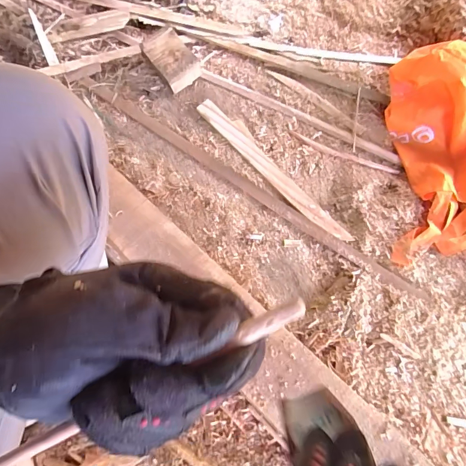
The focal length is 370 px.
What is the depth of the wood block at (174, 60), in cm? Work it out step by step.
Endpoints: (153, 34), (191, 84)
Physical size ≈ 13.9 cm
Apparent size = √((191 - 153)² + (84 - 34)²) = 63 px
Depth = focal length × physical size / apparent size = 370 × 13.9 / 63 = 81.6 cm
